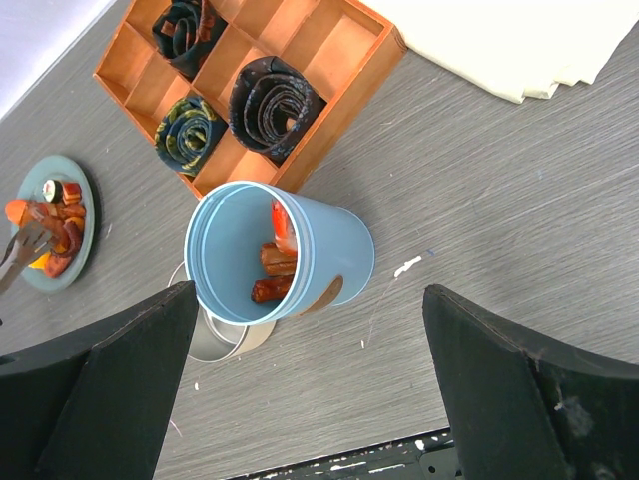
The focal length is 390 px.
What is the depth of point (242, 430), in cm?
46.1
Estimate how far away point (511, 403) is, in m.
0.081
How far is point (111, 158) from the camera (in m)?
0.589
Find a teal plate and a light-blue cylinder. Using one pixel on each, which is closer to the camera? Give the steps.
Teal plate: pixel (56, 167), depth ≈ 62.2 cm
Light-blue cylinder: pixel (230, 225), depth ≈ 33.3 cm
Compare the depths: 33.3 < 62.2
Closer: light-blue cylinder
